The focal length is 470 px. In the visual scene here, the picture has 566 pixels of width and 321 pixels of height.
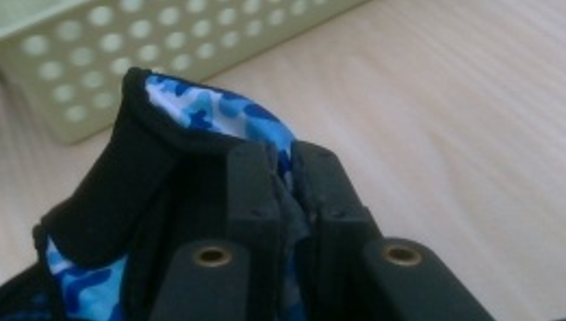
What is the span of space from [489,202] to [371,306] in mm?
173

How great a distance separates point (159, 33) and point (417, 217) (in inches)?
5.79

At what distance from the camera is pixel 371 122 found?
0.248m

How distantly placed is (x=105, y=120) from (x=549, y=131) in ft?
0.731

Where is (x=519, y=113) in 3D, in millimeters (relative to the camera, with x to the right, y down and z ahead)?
(117, -24, 248)

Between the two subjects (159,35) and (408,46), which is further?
(408,46)

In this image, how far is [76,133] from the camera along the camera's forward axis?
0.778 feet

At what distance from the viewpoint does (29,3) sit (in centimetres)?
31.3

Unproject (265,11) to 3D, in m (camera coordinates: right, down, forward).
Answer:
(-0.010, -0.080, 0.251)

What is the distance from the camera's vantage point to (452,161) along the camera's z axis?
233 millimetres

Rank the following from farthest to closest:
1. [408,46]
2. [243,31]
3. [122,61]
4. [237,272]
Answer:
1. [408,46]
2. [243,31]
3. [122,61]
4. [237,272]

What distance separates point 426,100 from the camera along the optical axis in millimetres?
255

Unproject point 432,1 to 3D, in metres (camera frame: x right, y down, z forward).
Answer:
(0.091, -0.099, 0.299)

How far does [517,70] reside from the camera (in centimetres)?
26.4

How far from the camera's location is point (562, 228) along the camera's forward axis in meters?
0.213

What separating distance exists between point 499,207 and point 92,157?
0.197 meters

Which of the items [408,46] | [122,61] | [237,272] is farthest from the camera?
[408,46]

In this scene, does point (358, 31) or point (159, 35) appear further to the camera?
point (358, 31)

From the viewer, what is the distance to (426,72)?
26.6 cm

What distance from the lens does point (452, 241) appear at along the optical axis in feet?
0.690

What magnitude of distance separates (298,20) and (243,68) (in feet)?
0.137

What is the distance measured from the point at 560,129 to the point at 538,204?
0.048m

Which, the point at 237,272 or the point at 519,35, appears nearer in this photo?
the point at 237,272
